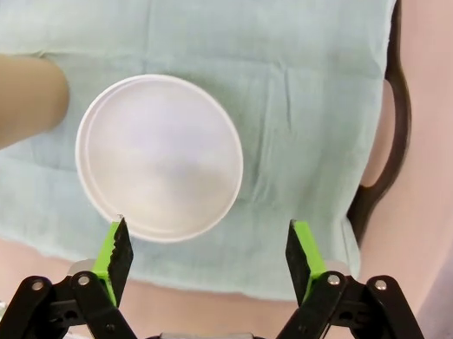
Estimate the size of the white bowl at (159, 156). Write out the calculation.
Real span ≈ 11.4 cm
Opposite edges: (158, 74), (158, 242)
Apparent span = 242 - 74 = 168 px
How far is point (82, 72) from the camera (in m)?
0.25
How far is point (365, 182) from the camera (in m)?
0.23
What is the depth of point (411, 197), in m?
0.24
